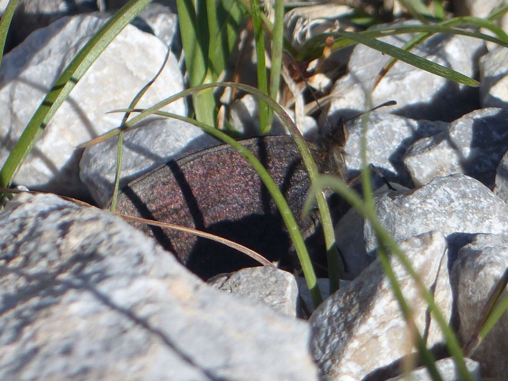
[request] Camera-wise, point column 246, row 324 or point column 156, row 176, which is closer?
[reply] point column 246, row 324
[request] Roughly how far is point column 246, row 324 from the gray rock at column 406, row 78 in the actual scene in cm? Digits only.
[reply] 5.2
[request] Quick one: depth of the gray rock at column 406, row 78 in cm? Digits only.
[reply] 9.0
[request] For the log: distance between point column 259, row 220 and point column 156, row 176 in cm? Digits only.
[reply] 1.1
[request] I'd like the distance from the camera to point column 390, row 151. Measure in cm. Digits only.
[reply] 8.3
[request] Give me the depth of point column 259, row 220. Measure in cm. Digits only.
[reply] 7.7
